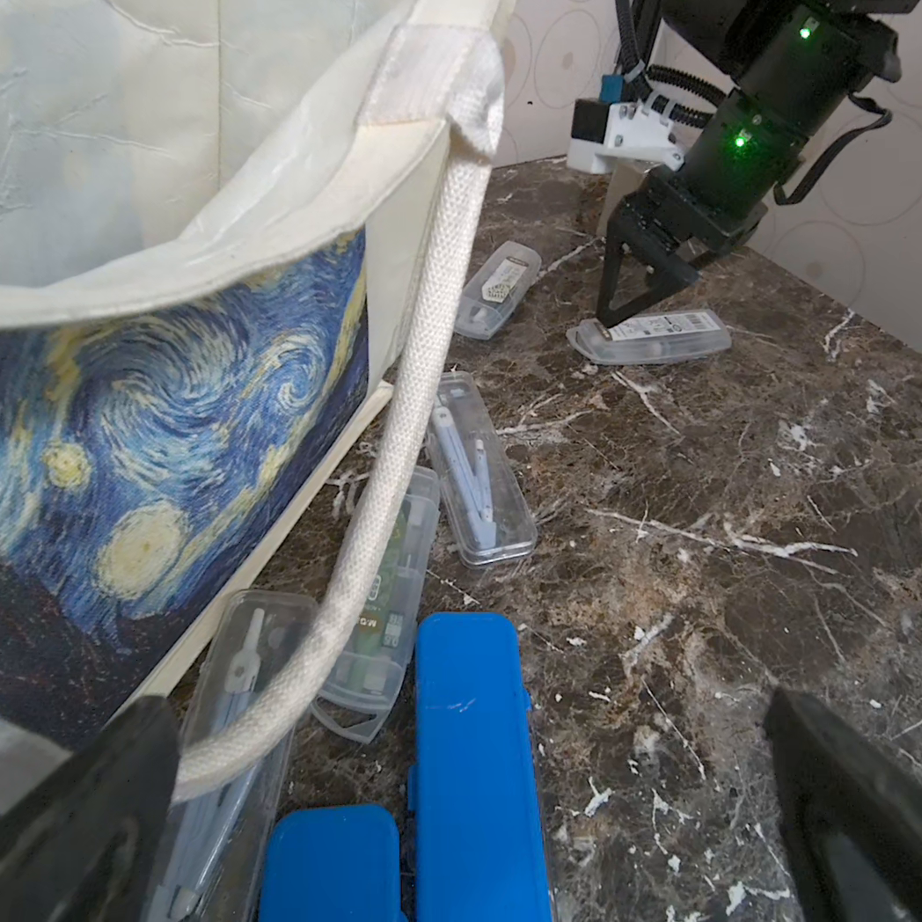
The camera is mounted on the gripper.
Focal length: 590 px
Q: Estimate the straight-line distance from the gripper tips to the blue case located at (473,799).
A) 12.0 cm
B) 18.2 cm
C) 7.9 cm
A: B
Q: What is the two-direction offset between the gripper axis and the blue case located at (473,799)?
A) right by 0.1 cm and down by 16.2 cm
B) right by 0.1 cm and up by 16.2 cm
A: A
